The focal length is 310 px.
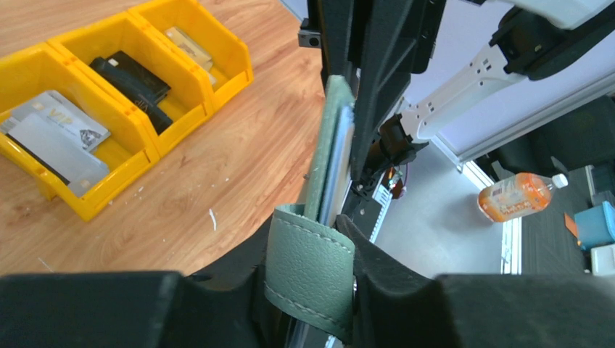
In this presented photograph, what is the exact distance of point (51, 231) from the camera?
35.8cm

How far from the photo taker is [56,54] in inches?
14.41

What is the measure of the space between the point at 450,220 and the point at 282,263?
781 mm

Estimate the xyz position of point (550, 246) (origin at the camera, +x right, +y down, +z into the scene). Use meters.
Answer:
(2.207, 0.648, 2.880)

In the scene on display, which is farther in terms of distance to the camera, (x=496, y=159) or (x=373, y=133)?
(x=496, y=159)

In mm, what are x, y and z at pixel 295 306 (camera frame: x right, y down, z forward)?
(-5, 36, 88)

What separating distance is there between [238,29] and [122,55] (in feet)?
0.870

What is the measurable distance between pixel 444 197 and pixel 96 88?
0.762 m

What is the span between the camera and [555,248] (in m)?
2.932

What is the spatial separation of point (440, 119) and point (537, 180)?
1.407 ft

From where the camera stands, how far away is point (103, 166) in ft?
1.274

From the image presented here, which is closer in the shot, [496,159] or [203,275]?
[203,275]

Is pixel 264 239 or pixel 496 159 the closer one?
pixel 264 239

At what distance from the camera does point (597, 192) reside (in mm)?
3879

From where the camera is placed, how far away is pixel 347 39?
13.0 centimetres

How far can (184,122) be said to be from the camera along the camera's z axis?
45.7cm

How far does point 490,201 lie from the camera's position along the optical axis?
84.7cm

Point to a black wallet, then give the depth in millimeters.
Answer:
(133, 80), 455 millimeters
